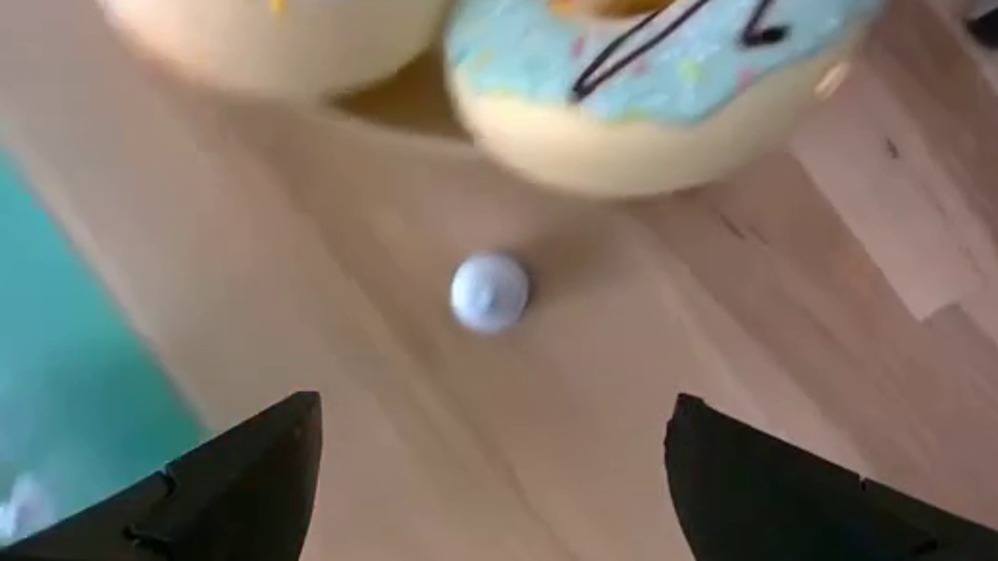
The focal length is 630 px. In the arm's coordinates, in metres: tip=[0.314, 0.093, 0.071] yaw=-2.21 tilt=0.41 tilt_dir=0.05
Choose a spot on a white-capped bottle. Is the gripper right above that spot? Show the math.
White-capped bottle: at (490, 292)
Where the gripper would land: (550, 378)
Offset right in the image ≈ -0.008 m
Offset up in the image ≈ 0.024 m
Image right, in the arm's axes = (cos(yaw), sin(yaw)) = (cos(-2.21), sin(-2.21)) = (-0.597, -0.803)
Image up, in the arm's axes = (-sin(yaw), cos(yaw)) = (0.803, -0.597)
Move = offset right × image right + offset up × image up = -0.008 × (-0.597, -0.803) + 0.024 × (0.803, -0.597) = (0.024, -0.008) m
Target = tip + move = (0.314, 0.093) + (0.024, -0.008) = (0.338, 0.085) m
Distance to move = √(0.024² + (-0.008)²) = 0.025 m
Lined up (within 0.02 m)? 0.025 ≥ 0.02, so no
